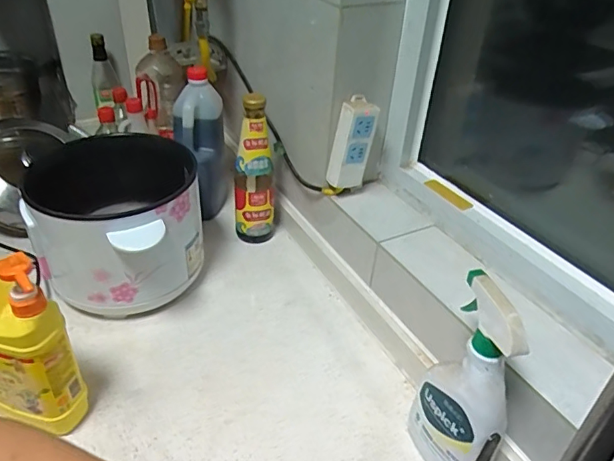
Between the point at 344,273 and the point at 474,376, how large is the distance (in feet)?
1.067

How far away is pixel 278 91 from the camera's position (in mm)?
1192

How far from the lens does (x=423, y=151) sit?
0.799 m

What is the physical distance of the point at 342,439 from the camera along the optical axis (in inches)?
23.94

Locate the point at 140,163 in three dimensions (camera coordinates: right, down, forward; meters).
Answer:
(-0.313, -0.126, 0.915)

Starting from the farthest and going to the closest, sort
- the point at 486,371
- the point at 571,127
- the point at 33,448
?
the point at 571,127
the point at 486,371
the point at 33,448

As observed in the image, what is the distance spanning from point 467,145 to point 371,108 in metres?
0.253

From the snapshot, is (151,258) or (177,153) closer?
(151,258)

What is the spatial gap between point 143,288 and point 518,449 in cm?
52.0

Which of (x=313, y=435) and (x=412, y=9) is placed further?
(x=412, y=9)

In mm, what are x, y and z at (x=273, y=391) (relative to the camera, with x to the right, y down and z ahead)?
(-44, 213, 656)

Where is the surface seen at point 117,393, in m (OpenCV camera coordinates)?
(-0.250, 0.215, 0.640)

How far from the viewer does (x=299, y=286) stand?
0.834m

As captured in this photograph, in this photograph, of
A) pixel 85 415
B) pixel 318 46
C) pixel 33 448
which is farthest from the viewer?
pixel 318 46

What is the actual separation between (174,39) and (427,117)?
2.761ft

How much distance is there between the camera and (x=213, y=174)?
1013 millimetres

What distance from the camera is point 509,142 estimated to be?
1.033 meters

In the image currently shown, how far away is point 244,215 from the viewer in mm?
881

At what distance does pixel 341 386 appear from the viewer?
673 mm

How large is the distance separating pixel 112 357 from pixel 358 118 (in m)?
0.489

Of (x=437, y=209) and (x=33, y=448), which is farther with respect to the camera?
(x=437, y=209)

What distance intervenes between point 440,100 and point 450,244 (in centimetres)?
23.1

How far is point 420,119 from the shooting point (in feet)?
2.511
